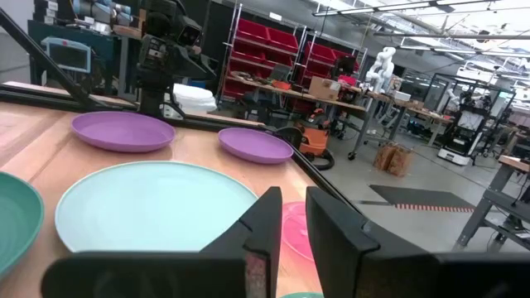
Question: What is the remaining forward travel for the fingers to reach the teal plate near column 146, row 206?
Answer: Looks like 216 mm.

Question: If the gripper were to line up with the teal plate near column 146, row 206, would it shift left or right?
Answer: Left!

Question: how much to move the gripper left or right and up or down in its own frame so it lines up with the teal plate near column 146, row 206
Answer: It's 173 mm left and 142 mm down.

